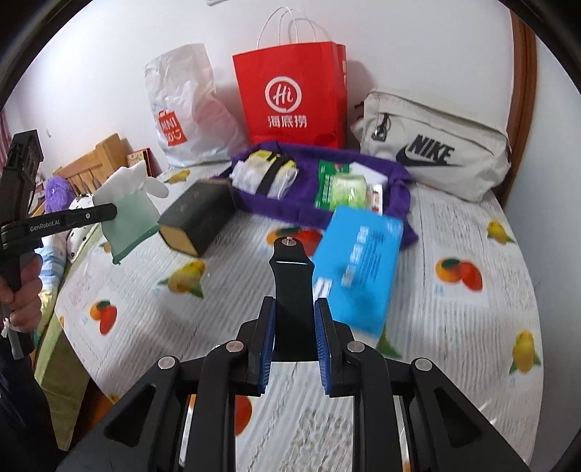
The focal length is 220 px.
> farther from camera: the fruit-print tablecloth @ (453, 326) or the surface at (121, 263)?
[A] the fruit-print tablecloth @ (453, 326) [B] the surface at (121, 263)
B
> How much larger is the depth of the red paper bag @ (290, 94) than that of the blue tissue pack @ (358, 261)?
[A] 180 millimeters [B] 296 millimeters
A
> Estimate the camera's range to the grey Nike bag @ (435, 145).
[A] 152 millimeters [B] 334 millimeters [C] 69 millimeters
B
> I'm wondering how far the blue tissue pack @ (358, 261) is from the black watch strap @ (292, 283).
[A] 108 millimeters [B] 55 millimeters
A
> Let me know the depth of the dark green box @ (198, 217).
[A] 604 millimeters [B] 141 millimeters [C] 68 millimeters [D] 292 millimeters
D
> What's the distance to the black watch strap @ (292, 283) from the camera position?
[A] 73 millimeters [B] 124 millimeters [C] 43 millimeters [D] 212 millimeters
B
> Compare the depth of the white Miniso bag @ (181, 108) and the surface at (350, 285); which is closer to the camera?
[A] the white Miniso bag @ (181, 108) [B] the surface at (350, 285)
B
